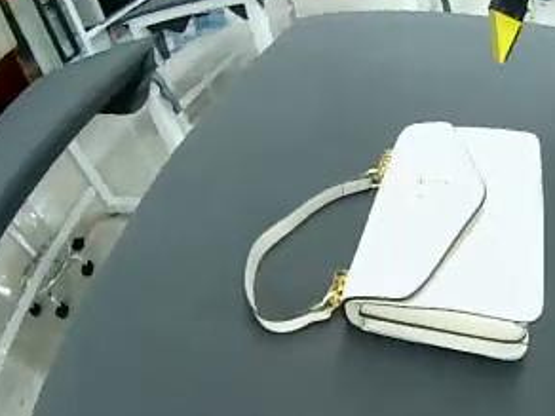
When you look at this picture and think about how far things are from the camera, which would you say is nearer, the spot at pixel x=373, y=18 or the bag seen at x=449, y=240?
The bag seen at x=449, y=240 is closer to the camera.
Does the spot at pixel x=276, y=230 appear deeper in the image than the spot at pixel x=466, y=29? Write 1 for yes and 0 for no.
0
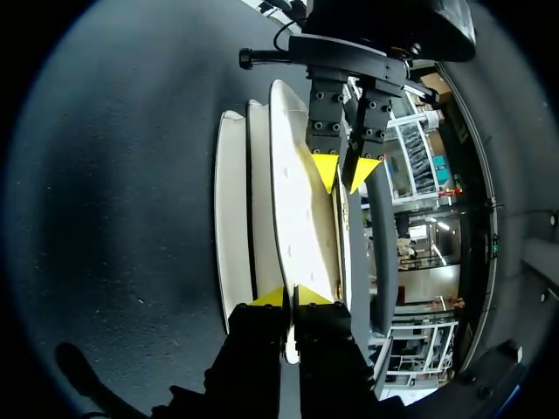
When you look at this picture and think about how far things are from the camera, which would you say is nearer, the spot at pixel x=210, y=353 or the spot at pixel x=364, y=283?
The spot at pixel x=210, y=353 is closer to the camera.
Does the spot at pixel x=237, y=76 appear deeper in the image than the bag seen at x=301, y=210? Write 1 for yes and 0 for no.
1
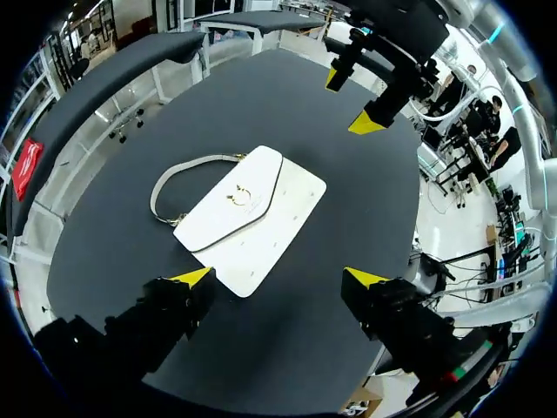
When you look at this picture and think about how far things are from the camera, which would you say is nearer, the bag seen at x=248, y=214 or the spot at pixel x=340, y=247?
The bag seen at x=248, y=214 is closer to the camera.
Does the spot at pixel x=178, y=266 appear deeper in the image than the spot at pixel x=287, y=131? Write 1 for yes and 0 for no.
0
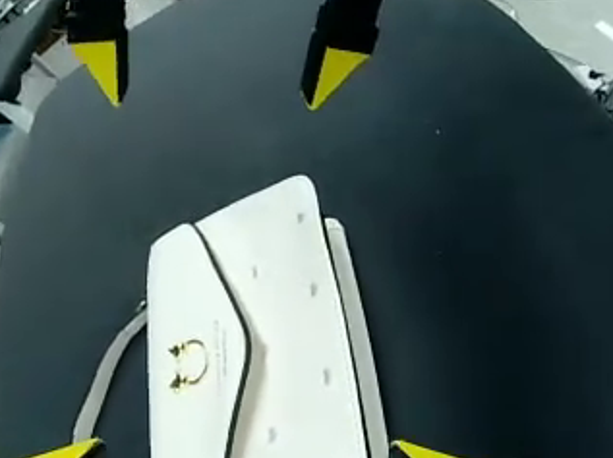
When you look at this picture and think about how far things are from the camera, which would you say is nearer, the spot at pixel x=432, y=178 or the clasp seen at x=186, y=360?
The clasp seen at x=186, y=360 is closer to the camera.
Does the spot at pixel x=62, y=331 appear deeper in the image than the spot at pixel x=215, y=230? Write 1 for yes and 0 for no.
1
